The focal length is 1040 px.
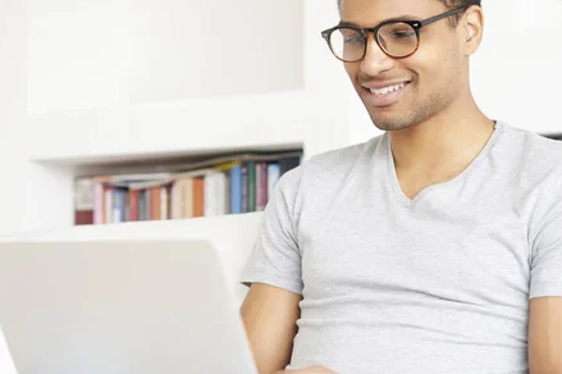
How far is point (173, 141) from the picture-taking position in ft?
9.09

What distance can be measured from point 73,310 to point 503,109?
4.92ft

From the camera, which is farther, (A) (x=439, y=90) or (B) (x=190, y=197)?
(B) (x=190, y=197)

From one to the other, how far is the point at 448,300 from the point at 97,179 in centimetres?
174

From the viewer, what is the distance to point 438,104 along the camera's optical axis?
5.32 ft

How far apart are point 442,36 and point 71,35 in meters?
1.76

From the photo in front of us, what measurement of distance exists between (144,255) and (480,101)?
4.99 ft

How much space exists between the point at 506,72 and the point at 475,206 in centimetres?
99

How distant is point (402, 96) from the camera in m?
1.61

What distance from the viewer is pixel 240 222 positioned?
6.11 feet

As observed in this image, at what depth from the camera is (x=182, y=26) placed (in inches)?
124

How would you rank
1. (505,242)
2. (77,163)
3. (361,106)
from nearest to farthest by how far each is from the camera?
(505,242) → (361,106) → (77,163)

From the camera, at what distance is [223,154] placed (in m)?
2.87

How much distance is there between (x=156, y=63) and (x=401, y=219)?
1.76 metres

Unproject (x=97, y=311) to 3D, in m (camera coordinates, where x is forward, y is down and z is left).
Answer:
(1.14, 0.14, 0.20)

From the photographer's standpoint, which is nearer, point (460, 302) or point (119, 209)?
point (460, 302)

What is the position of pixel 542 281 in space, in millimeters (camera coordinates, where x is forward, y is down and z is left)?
(1402, 128, -355)

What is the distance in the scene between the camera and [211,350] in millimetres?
1100

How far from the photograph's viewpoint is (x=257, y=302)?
1.70m

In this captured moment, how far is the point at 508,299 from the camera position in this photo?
1458mm

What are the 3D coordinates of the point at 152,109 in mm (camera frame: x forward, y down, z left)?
(2804, -209, 345)

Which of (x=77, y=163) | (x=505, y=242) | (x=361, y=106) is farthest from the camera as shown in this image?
(x=77, y=163)

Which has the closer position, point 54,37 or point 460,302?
point 460,302
